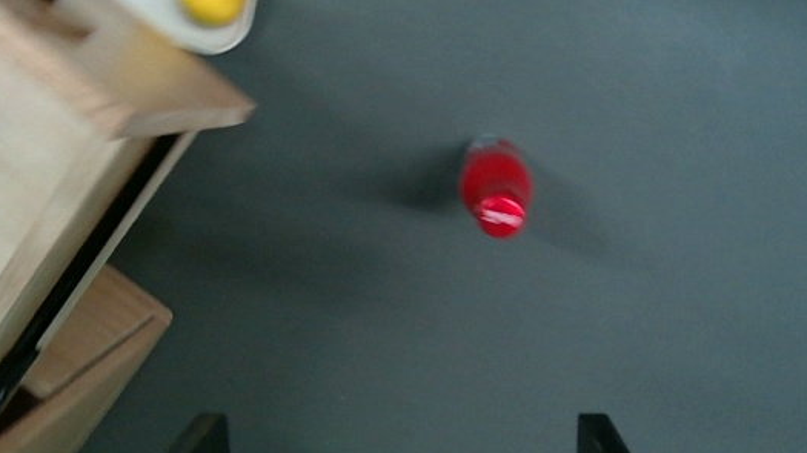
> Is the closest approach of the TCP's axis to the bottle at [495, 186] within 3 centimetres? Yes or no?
no
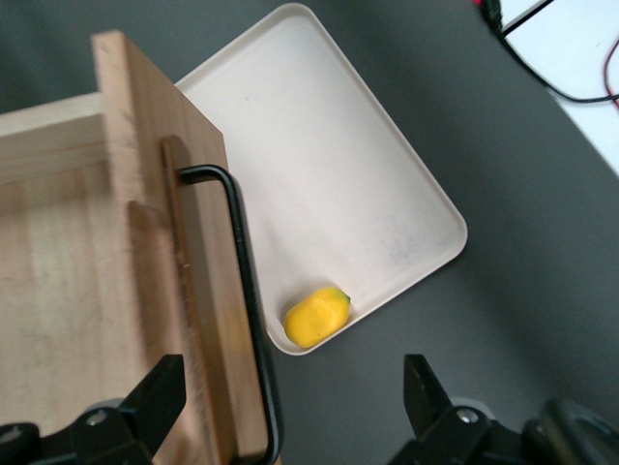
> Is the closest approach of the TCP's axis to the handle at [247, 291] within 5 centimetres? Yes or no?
yes
